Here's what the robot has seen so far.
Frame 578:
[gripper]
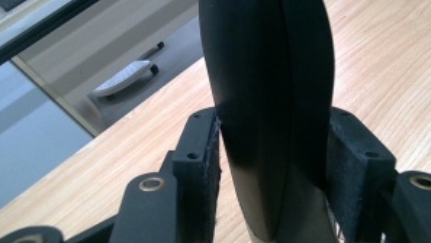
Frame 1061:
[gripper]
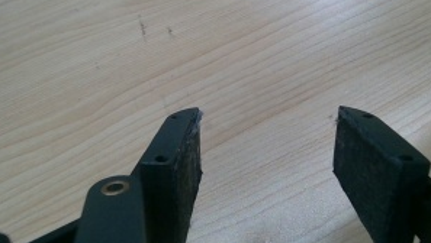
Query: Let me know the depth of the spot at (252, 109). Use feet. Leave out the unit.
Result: 0.6
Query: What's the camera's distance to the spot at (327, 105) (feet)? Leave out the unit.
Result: 0.6
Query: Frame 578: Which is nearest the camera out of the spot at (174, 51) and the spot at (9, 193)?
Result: spot at (9, 193)
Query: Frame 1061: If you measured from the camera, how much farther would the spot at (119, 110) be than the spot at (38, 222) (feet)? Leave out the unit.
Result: 0.1
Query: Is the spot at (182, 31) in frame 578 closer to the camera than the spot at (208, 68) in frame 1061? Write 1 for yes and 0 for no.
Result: 0
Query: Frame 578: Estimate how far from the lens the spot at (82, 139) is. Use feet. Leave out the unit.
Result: 4.9
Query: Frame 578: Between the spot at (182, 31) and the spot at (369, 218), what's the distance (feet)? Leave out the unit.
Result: 7.8
